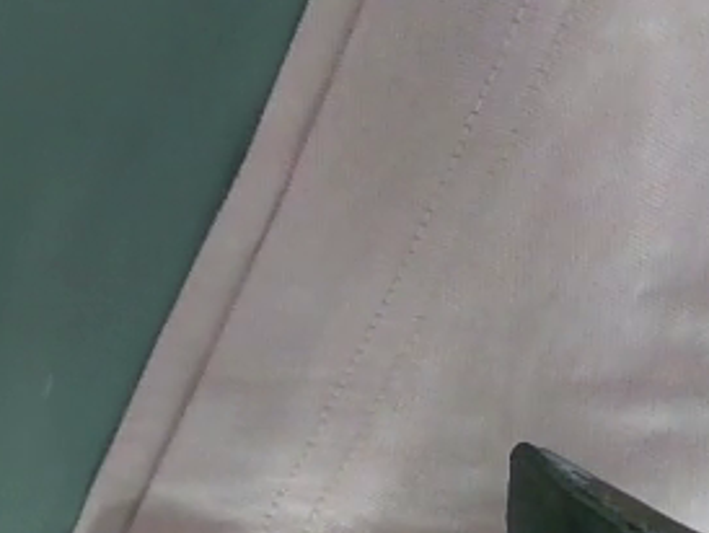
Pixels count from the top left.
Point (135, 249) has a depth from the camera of 15.0 cm.
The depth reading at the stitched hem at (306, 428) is 15.7 cm.
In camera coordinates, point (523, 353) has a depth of 15.5 cm.
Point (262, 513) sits 16.1 cm from the camera.
